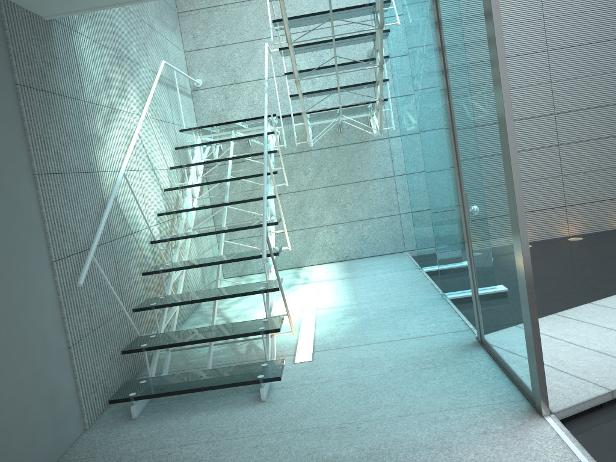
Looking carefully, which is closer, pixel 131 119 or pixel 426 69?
pixel 426 69

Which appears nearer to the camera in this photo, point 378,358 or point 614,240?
point 378,358

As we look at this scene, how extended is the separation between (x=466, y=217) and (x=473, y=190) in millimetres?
237

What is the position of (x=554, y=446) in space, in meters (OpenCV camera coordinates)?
(0.83, 0.79, 1.79)

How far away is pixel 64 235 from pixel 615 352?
2628 millimetres

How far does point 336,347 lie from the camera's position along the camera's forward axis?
308cm

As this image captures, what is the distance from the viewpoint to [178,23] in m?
5.49

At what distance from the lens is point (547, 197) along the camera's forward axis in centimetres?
538

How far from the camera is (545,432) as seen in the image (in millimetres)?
1880

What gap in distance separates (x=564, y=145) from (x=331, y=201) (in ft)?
7.86

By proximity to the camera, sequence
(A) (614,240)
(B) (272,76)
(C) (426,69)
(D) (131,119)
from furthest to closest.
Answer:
(B) (272,76), (A) (614,240), (D) (131,119), (C) (426,69)

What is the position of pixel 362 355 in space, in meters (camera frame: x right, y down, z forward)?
(0.29, 0.78, 2.89)

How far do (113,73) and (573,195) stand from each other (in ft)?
14.5

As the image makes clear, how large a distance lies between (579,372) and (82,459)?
7.01 feet

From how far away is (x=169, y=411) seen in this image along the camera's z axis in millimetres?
2567

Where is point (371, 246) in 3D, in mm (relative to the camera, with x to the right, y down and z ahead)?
(674, 365, 5659)

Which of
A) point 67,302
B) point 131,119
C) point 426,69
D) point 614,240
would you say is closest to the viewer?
point 67,302

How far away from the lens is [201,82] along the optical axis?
5.56 meters

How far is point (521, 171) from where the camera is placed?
5.35 m

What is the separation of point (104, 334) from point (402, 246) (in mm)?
3519

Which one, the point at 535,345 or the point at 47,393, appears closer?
the point at 535,345

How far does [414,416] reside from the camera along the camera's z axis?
7.02 ft

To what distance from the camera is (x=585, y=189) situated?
536 centimetres
